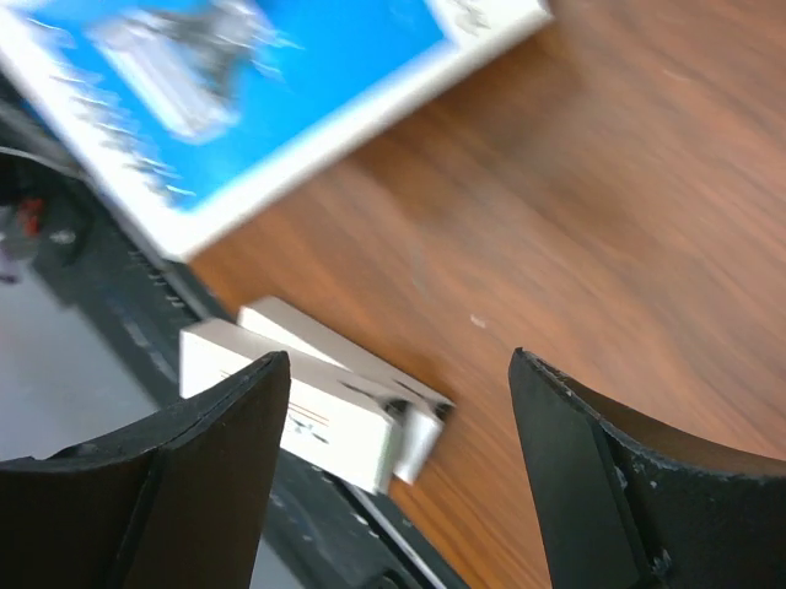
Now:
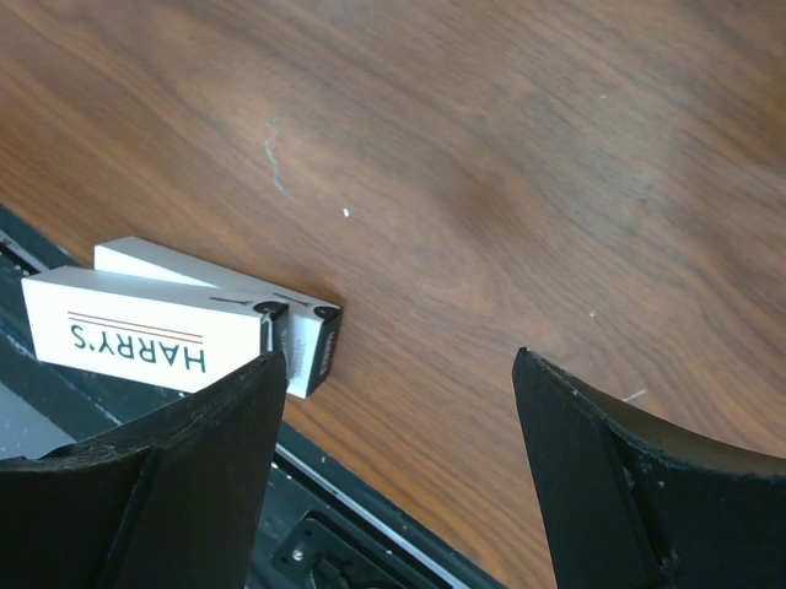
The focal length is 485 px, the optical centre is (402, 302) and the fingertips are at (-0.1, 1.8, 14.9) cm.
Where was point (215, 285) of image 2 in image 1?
[342, 364]
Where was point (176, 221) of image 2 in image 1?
[316, 292]
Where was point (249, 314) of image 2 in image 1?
[375, 412]
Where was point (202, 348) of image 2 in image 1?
[326, 429]
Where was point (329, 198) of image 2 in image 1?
[463, 304]
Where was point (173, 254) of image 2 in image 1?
[309, 322]
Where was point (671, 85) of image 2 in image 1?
out of view
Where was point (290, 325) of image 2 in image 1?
[408, 419]
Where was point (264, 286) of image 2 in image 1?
[386, 369]
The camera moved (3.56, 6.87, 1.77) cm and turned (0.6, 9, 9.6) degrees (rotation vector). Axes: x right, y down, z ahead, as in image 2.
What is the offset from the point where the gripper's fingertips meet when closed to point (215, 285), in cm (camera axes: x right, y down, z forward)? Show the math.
In image 1: (342, 364)
Lens distortion: small
With the camera's turn undone = (342, 364) rotated by (-0.6, -9, -9.6) degrees = (275, 387)
Parallax in y = 387 − 285 = 102 px
Pixels from centre = 387 − 302 = 85 px
Depth = (focal length × move down − pixels from centre × move ahead) ÷ parallax = (485 × 6.87 − 85 × 1.77) ÷ 102 = (3331.95 − 150.45) ÷ 102 = 3181.5 ÷ 102 = 31.2 cm
Right of the camera = (x − centre x) × depth ÷ focal length = (215 − 402) × 31.2 ÷ 485 = -12.0 cm
Down from the camera = (y − centre y) × depth ÷ focal length = (285 − 302) × 31.2 ÷ 485 = -1.1 cm
From the fingertips = (right, down, depth) − fingertips = (-12.0, -1.1, 31.2) − (-0.1, 1.8, 14.9) = (-11.9, -2.9, 16.3) cm
Between the fingers? no
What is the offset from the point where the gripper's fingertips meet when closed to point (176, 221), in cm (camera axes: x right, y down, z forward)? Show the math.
In image 1: (316, 292)
Lens distortion: small
With the camera's turn undone = (316, 292) rotated by (-0.6, -9, -9.6) degrees = (235, 318)
Parallax in y = 318 − 221 = 97 px
Pixels from centre = 318 − 302 = 16 px
Depth = (focal length × move down − pixels from centre × move ahead) ÷ parallax = (485 × 6.87 − 16 × 1.77) ÷ 97 = (3331.95 − 28.32) ÷ 97 = 3303.63 ÷ 97 = 34.1 cm
Right of the camera ≈ -16.0 cm
Down from the camera ≈ -5.7 cm
From the fingertips = (right, down, depth) − fingertips = (-16.0, -5.7, 34.1) − (-0.1, 1.8, 14.9) = (-15.9, -7.5, 19.2) cm
Between the fingers? no
